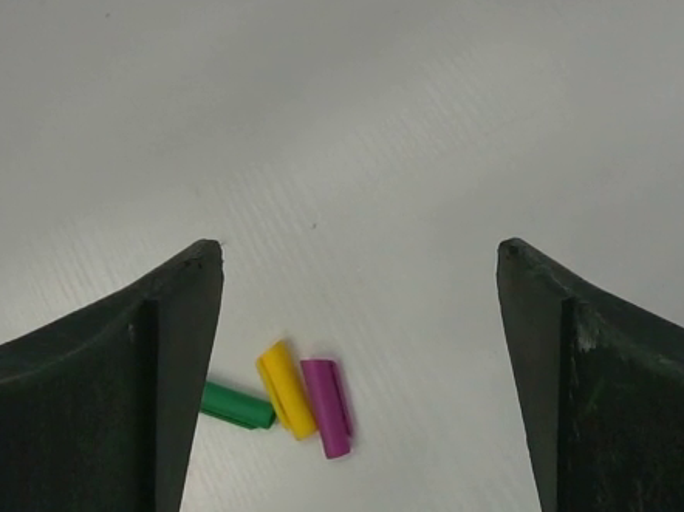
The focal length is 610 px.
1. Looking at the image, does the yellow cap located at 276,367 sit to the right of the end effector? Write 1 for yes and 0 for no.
0
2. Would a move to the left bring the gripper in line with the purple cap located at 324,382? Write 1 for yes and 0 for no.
1
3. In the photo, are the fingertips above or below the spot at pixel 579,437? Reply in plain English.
In the photo, the fingertips are above the spot at pixel 579,437.
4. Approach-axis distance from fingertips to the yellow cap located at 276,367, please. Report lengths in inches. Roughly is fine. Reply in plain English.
The forward distance from the fingertips along the gripper's axis to the yellow cap located at 276,367 is 1 in.
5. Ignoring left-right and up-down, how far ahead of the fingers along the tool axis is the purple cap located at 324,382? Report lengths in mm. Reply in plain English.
Along the gripper's pointing direction, the purple cap located at 324,382 lies ahead of the fingertips by 16 mm.
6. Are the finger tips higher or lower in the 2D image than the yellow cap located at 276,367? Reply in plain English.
The finger tips are higher in the 2D image.
